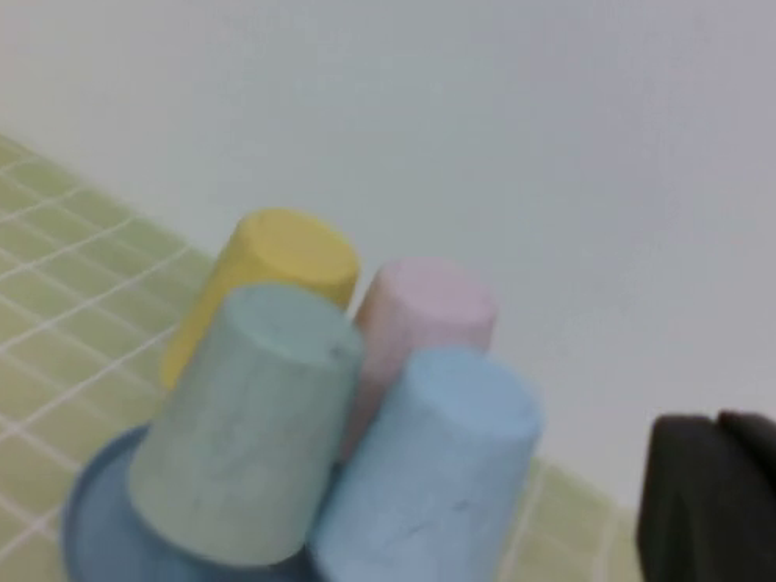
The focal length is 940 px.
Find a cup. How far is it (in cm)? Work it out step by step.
Position in the image: (233, 460)
Opposite edges: (174, 388), (332, 459)
Size in the image = √((332 − 174)² + (459 − 388)²) = 173 px
Physical size ≈ 6.6 cm
Depth = focal length × physical size ÷ size in the image = 940 × 6.6 ÷ 173 = 35.9 cm
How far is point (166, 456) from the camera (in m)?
0.358
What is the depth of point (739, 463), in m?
0.098
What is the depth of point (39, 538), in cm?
42.5
